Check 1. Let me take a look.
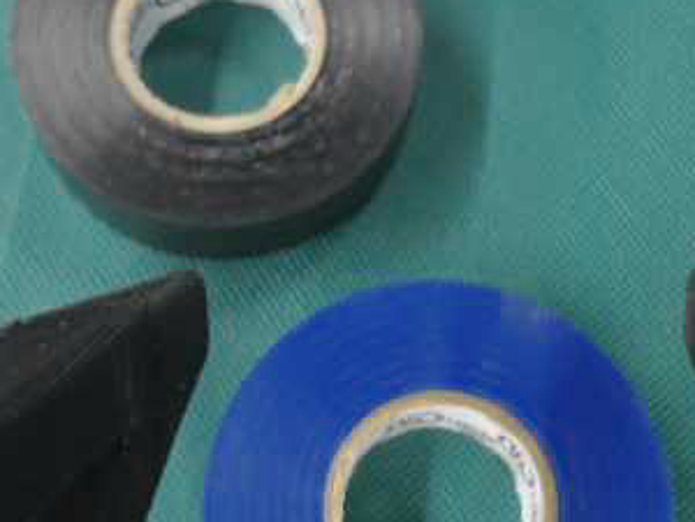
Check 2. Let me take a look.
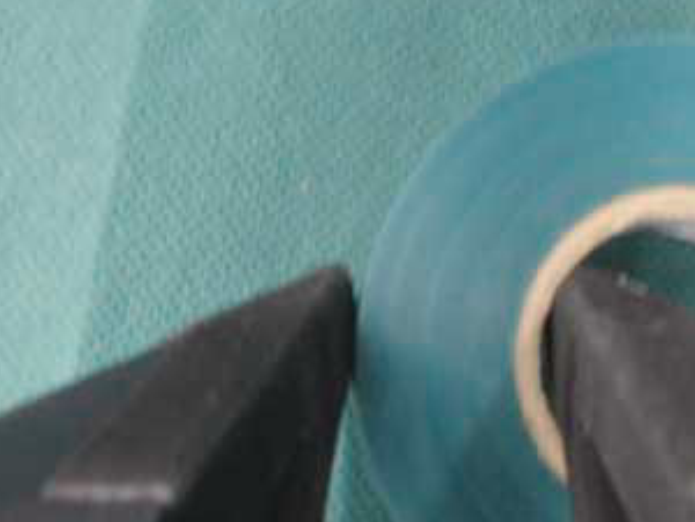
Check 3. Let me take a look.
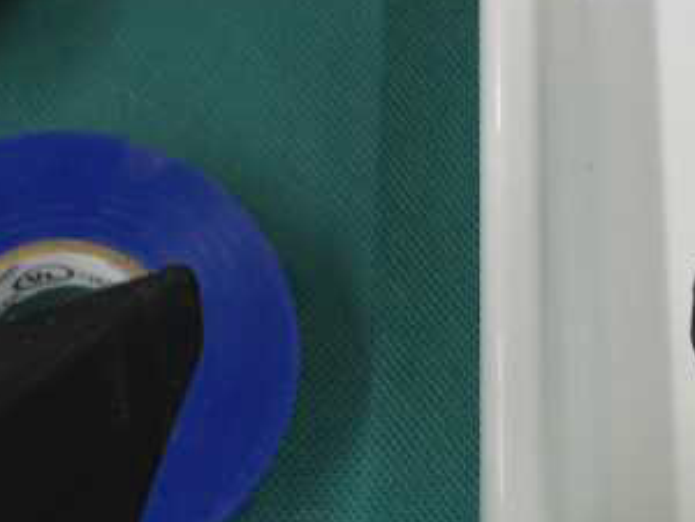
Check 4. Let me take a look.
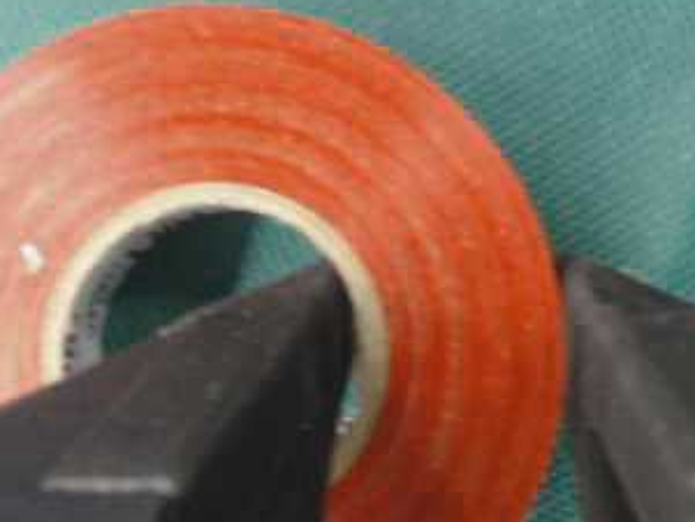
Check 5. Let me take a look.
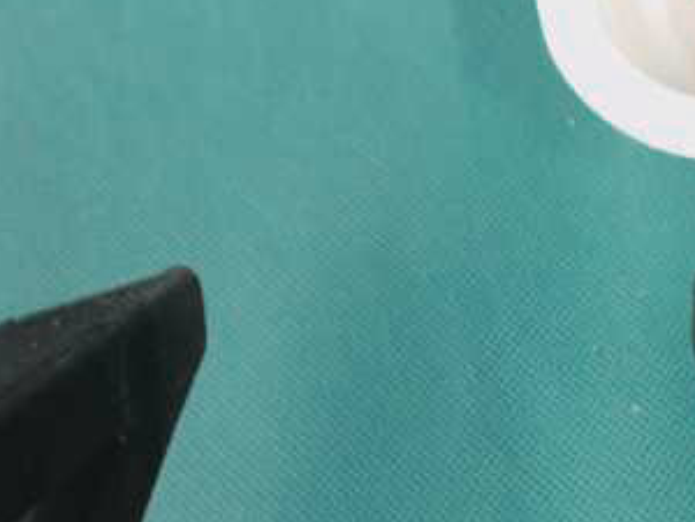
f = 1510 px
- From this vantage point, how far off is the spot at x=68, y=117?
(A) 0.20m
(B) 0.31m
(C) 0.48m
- (B)
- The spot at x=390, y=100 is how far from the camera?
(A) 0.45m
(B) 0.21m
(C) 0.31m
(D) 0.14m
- (C)
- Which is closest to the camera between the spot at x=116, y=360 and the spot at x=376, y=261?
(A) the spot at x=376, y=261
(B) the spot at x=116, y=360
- (B)
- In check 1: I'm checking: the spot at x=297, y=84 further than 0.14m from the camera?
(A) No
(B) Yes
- (B)
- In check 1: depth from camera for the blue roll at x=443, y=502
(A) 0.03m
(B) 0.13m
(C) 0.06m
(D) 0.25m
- (D)
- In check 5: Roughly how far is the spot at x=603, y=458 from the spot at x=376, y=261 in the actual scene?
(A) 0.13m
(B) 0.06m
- (B)
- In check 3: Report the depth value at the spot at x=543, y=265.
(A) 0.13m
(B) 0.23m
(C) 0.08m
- (B)
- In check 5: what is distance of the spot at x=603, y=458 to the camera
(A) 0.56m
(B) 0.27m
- (B)
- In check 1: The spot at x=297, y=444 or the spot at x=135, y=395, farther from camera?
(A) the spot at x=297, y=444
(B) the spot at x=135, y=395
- (A)
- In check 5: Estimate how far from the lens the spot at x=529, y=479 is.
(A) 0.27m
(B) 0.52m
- (A)
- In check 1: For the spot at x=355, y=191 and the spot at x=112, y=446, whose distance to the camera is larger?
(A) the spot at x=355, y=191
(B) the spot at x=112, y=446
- (A)
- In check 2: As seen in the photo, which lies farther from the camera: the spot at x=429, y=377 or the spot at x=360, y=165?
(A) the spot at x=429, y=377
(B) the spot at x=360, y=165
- (B)
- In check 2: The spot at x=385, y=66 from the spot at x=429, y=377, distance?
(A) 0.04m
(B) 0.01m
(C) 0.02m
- (A)
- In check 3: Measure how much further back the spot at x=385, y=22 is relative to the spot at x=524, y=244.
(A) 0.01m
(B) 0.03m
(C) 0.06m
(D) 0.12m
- (C)
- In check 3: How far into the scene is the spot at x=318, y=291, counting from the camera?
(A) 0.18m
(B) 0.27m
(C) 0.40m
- (B)
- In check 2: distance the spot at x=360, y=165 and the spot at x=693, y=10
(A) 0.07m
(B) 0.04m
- (B)
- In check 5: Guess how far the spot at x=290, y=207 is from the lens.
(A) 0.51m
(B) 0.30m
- (B)
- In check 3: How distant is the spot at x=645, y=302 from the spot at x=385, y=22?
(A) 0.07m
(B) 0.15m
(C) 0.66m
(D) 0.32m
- (A)
